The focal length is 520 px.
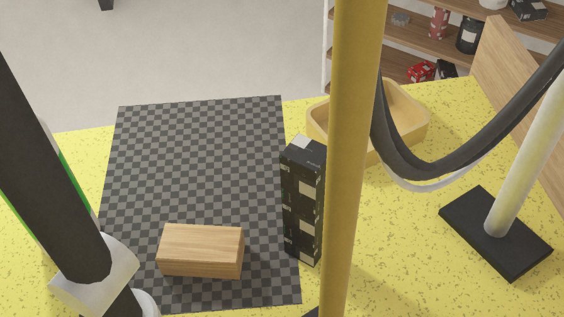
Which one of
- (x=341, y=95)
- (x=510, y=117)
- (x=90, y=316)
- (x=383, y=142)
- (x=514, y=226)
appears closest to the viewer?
(x=341, y=95)

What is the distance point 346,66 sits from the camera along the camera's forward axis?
0.839 feet

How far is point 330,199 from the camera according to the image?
34.4 cm

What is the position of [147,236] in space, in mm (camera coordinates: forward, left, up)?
(665, 172, -99)

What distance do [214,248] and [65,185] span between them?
0.256 m

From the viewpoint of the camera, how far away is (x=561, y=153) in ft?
2.111

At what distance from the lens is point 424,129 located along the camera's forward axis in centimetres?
73.6

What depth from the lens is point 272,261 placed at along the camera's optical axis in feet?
2.087

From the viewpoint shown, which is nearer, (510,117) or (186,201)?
(510,117)

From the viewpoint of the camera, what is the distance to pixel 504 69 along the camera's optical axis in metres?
0.747

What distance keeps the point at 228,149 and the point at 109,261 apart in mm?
321

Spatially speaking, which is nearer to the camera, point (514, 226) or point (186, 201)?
point (514, 226)

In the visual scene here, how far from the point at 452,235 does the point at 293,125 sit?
279 mm

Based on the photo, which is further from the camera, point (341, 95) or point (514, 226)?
point (514, 226)

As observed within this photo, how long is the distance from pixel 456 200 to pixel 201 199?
0.334 meters

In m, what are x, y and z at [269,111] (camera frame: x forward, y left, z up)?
(0.806, 0.020, 0.074)

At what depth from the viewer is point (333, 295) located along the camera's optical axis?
17.56 inches

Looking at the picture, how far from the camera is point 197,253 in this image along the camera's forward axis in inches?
23.67

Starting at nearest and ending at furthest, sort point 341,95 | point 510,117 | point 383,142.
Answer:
1. point 341,95
2. point 383,142
3. point 510,117

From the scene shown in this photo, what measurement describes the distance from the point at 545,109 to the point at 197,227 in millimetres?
395

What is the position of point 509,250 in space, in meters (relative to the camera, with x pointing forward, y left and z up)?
(0.619, -0.271, -0.110)

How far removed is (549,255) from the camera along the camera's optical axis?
624 mm

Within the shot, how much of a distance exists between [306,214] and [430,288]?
183 millimetres
